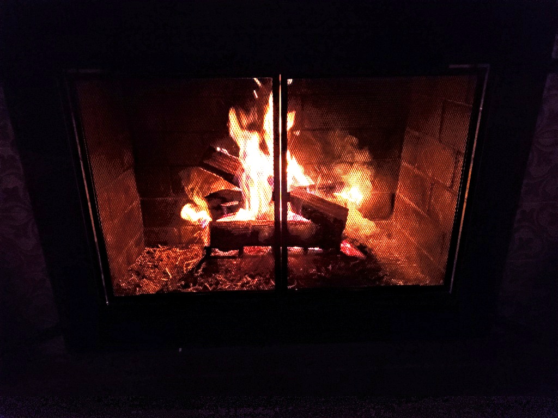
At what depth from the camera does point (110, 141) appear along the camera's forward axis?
1.32m

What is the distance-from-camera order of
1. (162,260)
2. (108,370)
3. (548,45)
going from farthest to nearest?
(162,260), (108,370), (548,45)

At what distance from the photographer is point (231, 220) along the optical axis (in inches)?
59.4

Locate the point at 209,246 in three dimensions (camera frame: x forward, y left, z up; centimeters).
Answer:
(155, 27, -15)

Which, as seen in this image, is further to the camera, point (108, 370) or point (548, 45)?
point (108, 370)

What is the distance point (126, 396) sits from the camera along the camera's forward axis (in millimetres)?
1247

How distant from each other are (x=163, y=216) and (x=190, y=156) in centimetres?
27

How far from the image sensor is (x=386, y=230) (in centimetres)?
144

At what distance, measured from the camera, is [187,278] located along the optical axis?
5.01 ft

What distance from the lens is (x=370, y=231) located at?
1445 millimetres

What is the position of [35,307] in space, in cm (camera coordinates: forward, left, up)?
(142, 87, -35)

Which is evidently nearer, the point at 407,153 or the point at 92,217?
the point at 92,217

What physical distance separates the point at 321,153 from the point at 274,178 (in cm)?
22

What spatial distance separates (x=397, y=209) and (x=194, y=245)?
2.62 ft

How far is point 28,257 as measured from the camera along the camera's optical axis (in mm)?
1331

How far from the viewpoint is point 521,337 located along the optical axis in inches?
56.3

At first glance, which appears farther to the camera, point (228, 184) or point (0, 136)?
point (228, 184)

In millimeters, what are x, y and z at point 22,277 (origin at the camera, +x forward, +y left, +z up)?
(1360, 884, -236)

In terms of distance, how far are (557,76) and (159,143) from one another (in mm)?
1293

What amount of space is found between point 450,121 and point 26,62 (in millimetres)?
1244

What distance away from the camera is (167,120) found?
51.9 inches

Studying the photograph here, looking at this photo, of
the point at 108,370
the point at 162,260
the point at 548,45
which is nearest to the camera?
the point at 548,45

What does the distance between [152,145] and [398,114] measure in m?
0.87
